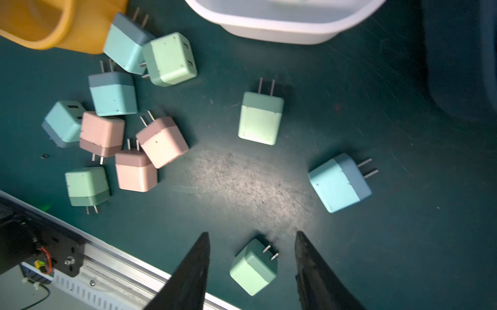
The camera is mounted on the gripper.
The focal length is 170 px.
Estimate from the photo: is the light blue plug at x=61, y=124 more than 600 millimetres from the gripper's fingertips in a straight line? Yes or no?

no

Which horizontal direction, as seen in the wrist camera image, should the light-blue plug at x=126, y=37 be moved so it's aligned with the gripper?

right

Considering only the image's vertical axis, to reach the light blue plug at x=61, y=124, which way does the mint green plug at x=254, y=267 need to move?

up

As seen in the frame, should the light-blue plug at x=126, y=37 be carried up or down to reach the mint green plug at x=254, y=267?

down

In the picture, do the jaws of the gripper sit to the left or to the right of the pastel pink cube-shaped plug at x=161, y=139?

right

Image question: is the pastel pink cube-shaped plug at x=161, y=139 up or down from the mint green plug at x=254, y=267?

up

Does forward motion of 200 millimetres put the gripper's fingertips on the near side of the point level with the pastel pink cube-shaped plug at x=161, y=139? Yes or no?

no

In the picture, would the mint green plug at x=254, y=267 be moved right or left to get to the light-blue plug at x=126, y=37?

left

